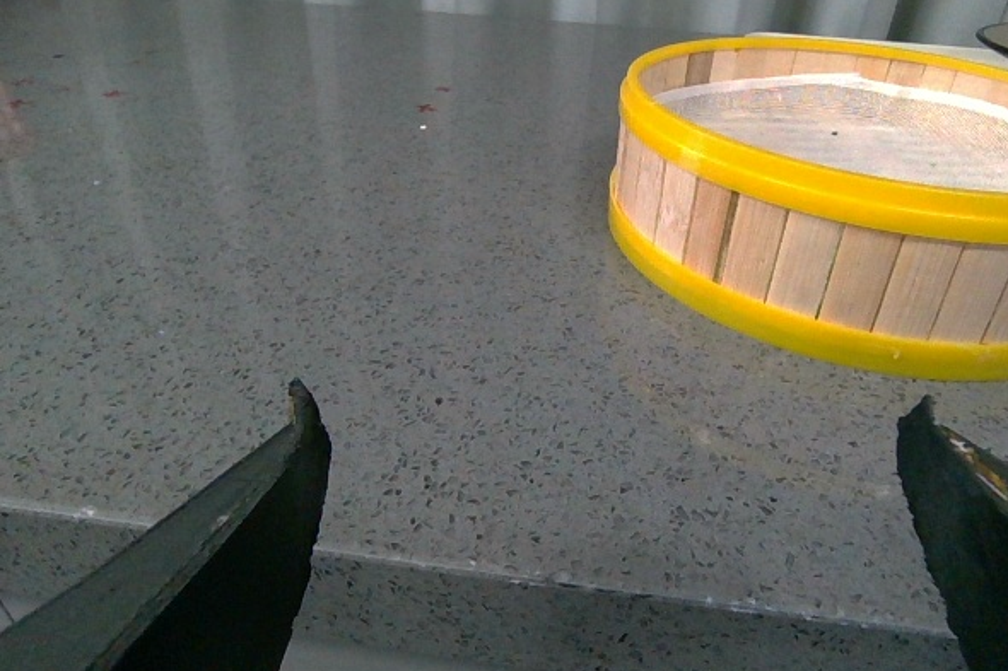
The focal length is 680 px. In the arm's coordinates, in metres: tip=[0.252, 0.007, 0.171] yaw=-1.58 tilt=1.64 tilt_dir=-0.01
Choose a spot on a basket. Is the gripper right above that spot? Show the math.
Basket: pixel (890, 274)
Going straight down, the gripper lands: below the picture
Error right in the picture ≈ 0.101 m
Error up in the picture ≈ 0.113 m
Picture right, in the arm's axes = (cos(yaw), sin(yaw)) = (cos(-1.58), sin(-1.58)) = (-0.009, -1.000)
Picture up, in the arm's axes = (-sin(yaw), cos(yaw)) = (1.000, -0.009)
Move = error right × picture right + error up × picture up = 0.101 × (-0.009, -1.000) + 0.113 × (1.000, -0.009) = (0.112, -0.102) m
New position = tip + move = (0.252, 0.007) + (0.112, -0.102) = (0.364, -0.095) m
Distance to move = √(0.112² + (-0.102)²) = 0.151 m
Lined up (within 0.02 m)? 0.151 ≥ 0.02, so no
